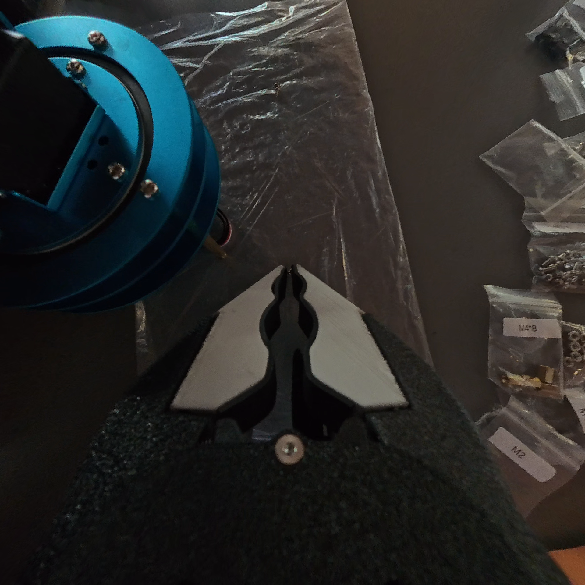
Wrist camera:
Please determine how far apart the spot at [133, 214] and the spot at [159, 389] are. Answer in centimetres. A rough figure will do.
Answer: ~6 cm
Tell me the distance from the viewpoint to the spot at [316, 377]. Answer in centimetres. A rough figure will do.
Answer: ~7 cm
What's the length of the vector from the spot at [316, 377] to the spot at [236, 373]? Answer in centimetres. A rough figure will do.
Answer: ~2 cm
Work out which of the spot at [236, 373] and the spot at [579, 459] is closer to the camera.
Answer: The spot at [236, 373]
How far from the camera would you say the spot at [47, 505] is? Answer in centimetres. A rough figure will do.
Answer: ~14 cm
